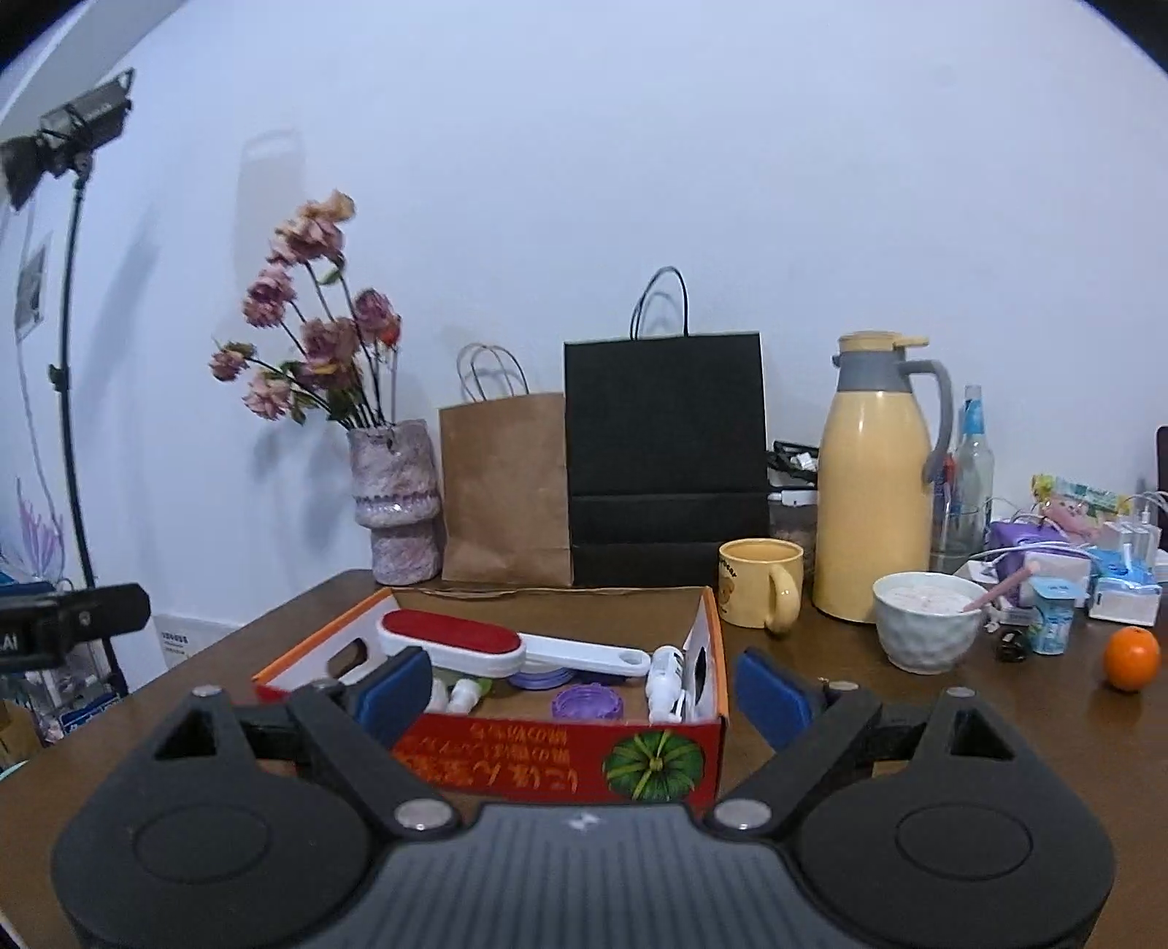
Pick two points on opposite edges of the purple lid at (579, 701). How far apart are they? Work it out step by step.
Physical size: about 5.5 cm
Edge pixels: (552, 701), (623, 701)
Apparent size = 623 - 552 = 71 px
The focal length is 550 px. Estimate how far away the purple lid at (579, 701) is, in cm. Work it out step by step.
Depth = focal length * physical size / apparent size = 550 * 5.5 / 71 = 42.6 cm
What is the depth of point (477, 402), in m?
0.773
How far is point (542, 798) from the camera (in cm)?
31.0
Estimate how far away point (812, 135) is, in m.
0.616
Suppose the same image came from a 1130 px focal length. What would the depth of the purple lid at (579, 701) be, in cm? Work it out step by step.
Depth = focal length * physical size / apparent size = 1130 * 5.5 / 71 = 87.5 cm
